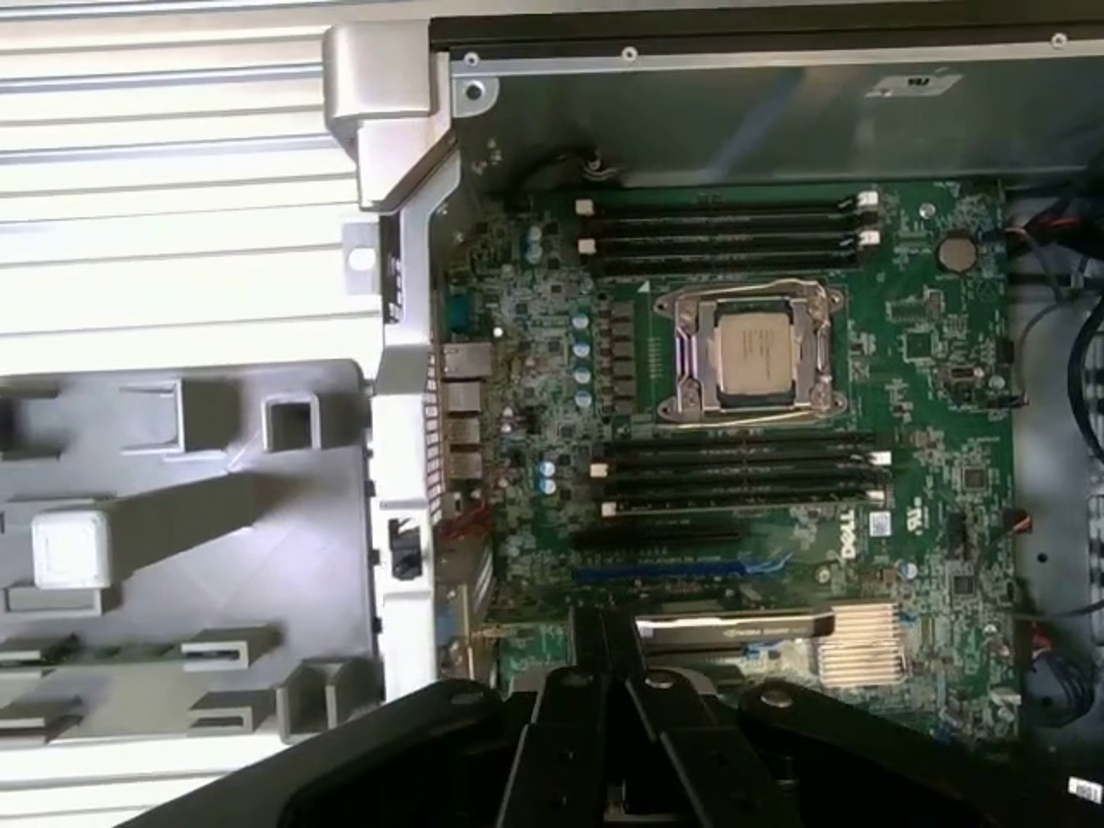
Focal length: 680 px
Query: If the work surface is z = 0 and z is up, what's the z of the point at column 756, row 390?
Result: 1.7 cm
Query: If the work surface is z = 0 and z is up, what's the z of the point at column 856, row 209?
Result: 2.3 cm
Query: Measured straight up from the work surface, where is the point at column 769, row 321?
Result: 1.8 cm
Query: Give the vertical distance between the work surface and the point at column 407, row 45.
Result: 16.6 cm
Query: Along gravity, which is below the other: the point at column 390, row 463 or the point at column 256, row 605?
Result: the point at column 256, row 605
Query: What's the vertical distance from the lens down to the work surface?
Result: 37.8 cm
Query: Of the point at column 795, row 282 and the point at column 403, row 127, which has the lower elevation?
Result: the point at column 795, row 282
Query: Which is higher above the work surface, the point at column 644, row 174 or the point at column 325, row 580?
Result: the point at column 644, row 174
